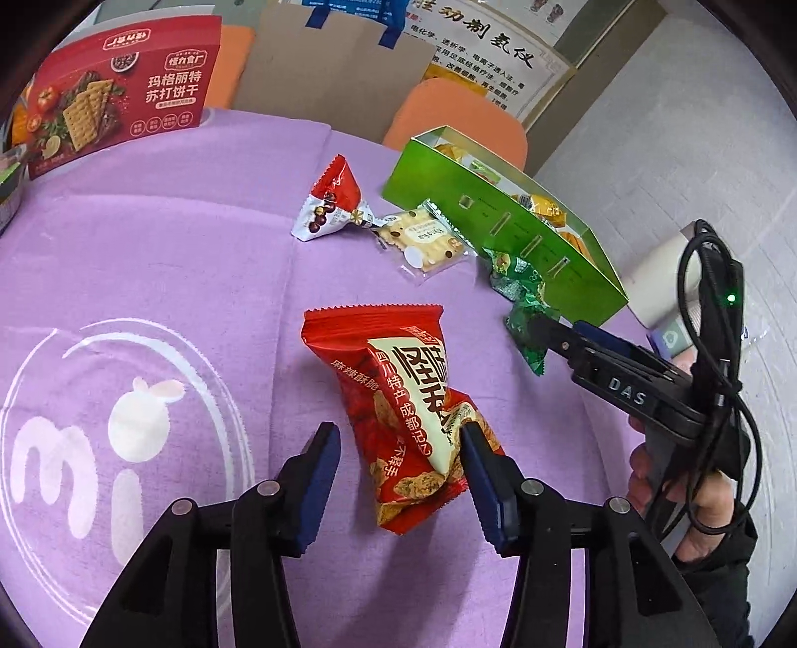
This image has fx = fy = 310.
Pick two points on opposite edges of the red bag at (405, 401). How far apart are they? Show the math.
Real size ~ 8.1 cm
Endpoints: (366, 305), (447, 503)
Apparent size = sqrt((447 - 366)**2 + (503 - 305)**2) = 214 px
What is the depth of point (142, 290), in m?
0.119
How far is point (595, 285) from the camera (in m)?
0.263
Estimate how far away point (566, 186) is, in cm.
81.4
